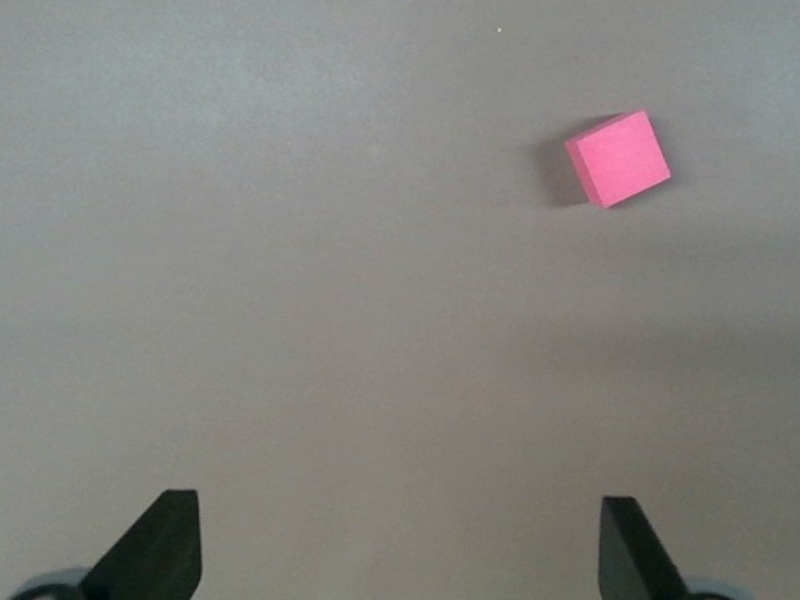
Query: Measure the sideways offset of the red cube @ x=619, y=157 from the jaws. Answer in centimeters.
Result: Probably 15.1 cm to the right.
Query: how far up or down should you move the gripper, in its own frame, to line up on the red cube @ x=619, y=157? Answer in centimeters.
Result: It's 12.4 cm up.
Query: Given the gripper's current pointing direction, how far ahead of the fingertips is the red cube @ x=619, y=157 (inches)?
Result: Something like 15.5 in.
